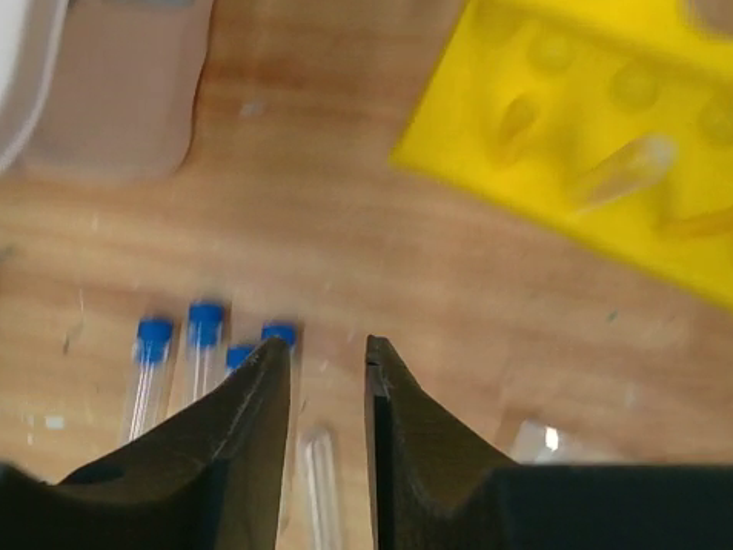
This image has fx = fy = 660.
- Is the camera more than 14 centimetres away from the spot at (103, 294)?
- Yes
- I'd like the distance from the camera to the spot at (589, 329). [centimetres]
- Approx. 24.7 centimetres
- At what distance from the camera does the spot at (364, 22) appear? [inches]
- Approx. 10.1 inches
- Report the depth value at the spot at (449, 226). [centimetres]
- Approx. 25.3 centimetres
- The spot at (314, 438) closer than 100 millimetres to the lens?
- No
